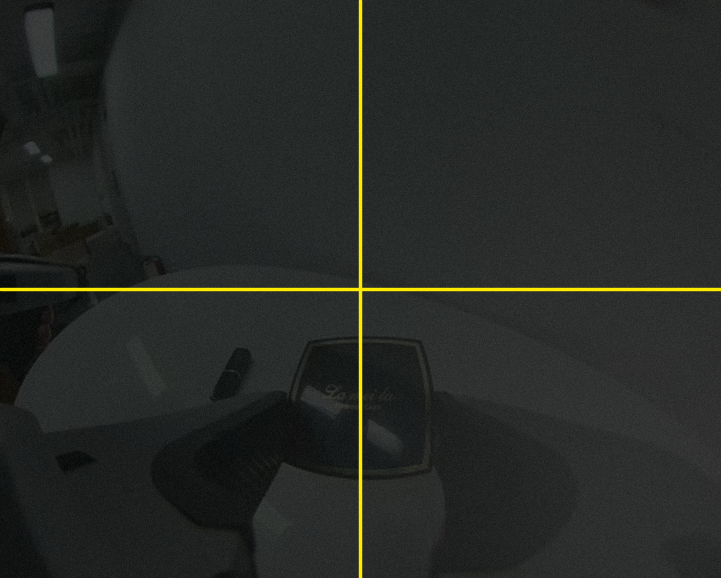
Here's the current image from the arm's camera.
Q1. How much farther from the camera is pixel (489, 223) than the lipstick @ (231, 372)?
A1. Roughly 2.0 in

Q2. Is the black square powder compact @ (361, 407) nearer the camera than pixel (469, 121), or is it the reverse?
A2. The black square powder compact @ (361, 407)

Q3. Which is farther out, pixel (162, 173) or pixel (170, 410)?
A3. Pixel (162, 173)

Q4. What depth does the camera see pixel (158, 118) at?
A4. Roughly 28.5 in

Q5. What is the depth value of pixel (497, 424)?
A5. Roughly 2.4 in

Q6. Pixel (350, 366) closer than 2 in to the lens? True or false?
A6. False

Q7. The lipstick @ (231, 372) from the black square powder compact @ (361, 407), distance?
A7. Roughly 8.7 in

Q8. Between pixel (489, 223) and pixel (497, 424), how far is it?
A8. Roughly 12.2 in

